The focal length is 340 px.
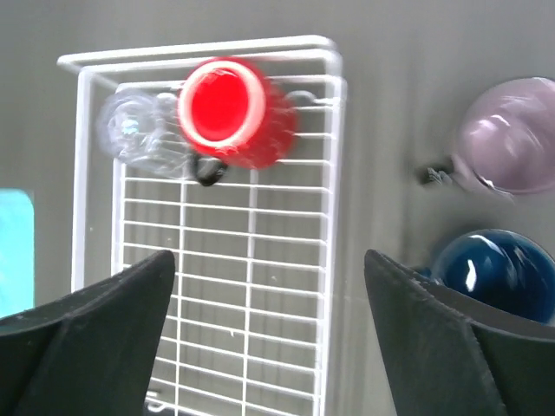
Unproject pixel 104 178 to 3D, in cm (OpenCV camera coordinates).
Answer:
(-24.0, -4.5, 46.9)

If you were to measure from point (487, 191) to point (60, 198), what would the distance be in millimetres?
535

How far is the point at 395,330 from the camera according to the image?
4.46 inches

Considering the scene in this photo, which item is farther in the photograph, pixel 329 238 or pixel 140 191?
pixel 140 191

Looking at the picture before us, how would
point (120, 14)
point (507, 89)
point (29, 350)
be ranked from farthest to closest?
point (120, 14) > point (507, 89) > point (29, 350)

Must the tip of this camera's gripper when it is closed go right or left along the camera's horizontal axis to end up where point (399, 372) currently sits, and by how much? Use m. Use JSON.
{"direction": "right", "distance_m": 0.044}

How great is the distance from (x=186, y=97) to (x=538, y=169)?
286 millimetres

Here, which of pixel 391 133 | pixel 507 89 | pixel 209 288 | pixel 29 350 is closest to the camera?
pixel 29 350

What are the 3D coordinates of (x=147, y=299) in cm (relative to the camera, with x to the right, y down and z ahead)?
(-4.5, 3.1, 11.8)

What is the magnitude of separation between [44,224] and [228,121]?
15.68 inches

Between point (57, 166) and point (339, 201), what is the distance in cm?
41.3

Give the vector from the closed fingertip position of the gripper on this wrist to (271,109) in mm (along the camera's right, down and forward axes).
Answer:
(-1, -102, 127)

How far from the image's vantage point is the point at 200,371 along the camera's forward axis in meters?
0.43

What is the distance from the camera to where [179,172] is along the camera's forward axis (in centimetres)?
36.8

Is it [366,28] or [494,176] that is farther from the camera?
[366,28]

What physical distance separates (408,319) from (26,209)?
1.948 ft

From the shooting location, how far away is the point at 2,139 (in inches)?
20.83

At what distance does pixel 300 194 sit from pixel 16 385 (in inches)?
13.39

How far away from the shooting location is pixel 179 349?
1.418ft

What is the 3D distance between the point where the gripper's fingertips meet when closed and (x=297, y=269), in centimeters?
24.7

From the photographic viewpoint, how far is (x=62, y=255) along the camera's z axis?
0.49 meters

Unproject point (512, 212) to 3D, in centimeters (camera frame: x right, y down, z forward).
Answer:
(22.8, 0.2, 32.6)

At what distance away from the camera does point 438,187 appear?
13.59 inches

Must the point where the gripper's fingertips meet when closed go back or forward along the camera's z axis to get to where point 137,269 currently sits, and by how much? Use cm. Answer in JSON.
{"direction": "back", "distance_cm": 3.4}

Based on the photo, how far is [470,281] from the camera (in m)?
0.27

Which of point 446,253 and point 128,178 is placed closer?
point 446,253

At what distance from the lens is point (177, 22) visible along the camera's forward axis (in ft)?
1.42
